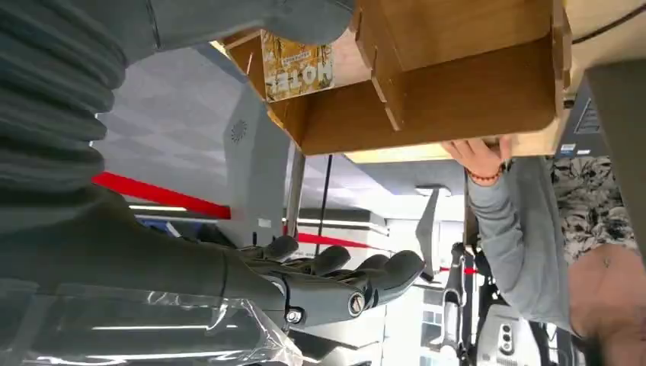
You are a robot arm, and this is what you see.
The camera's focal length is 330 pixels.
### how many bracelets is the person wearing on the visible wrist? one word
One

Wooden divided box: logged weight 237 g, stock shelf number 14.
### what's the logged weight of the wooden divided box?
The wooden divided box's logged weight is 237 g.

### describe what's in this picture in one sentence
An upside-down view of a room with a black robot hand in the foreground, a wooden box with dividers holding a yellowish-brown printed item, and a person in a grey long-sleeved top reaching toward the box.

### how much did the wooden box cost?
Can't tell from the photo.

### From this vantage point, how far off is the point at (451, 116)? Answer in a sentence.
The point at (451, 116) sits 23.7 centimeters from the camera.

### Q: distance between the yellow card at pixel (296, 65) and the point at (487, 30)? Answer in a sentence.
The estimated distance from the point at (487, 30) to the yellow card at pixel (296, 65) is 13.6 centimeters.

